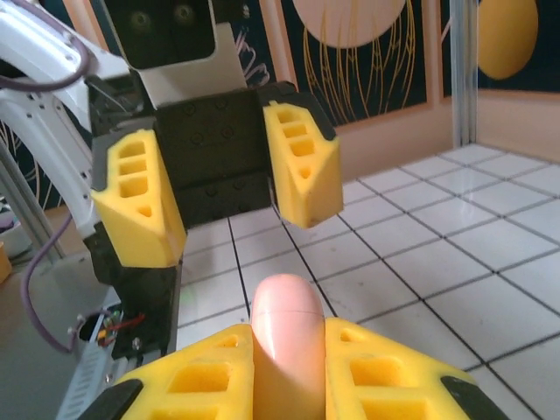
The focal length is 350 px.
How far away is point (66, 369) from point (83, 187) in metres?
0.235

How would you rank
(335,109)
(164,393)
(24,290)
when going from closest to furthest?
(164,393)
(24,290)
(335,109)

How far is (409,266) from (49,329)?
21.44 inches

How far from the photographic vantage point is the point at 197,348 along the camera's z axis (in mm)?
75

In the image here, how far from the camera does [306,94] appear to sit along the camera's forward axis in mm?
167

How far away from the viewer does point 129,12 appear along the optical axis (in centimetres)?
13.6

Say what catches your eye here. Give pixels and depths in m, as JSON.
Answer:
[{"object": "charging case", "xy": [288, 319], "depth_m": 0.085}]

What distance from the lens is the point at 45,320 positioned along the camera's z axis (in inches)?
21.66

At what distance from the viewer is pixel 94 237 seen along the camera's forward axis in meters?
0.431

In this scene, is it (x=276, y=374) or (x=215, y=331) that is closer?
(x=276, y=374)

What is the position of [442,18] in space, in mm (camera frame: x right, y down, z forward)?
(364, -437, 767)

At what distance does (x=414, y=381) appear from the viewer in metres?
0.061

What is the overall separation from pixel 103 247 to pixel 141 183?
349 mm

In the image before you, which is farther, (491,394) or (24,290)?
(24,290)

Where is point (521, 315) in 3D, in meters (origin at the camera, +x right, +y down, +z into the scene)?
(0.249, 0.105, 0.352)

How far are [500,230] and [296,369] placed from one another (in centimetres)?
51.6

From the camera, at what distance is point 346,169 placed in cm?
85.0

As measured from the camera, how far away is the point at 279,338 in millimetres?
82
